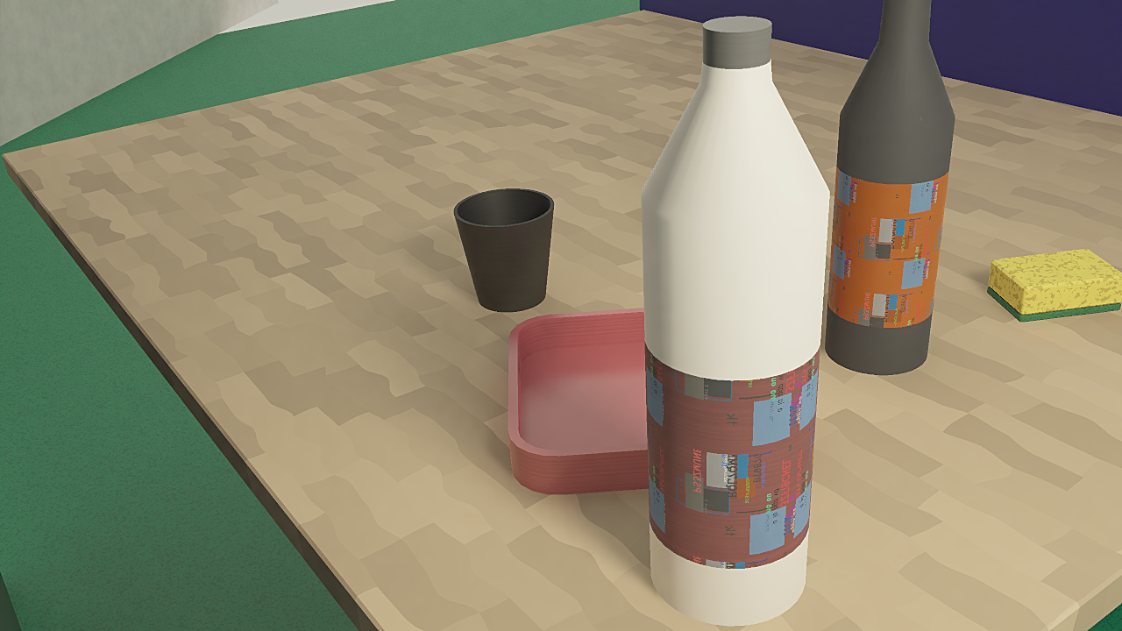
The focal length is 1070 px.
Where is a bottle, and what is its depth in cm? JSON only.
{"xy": [732, 339], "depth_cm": 49.2}
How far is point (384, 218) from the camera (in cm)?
111.5
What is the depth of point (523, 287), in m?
0.900
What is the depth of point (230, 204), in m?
1.178
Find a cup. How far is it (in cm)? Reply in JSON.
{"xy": [507, 250], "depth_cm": 87.4}
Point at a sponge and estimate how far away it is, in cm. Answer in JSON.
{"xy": [1055, 285], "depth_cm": 83.3}
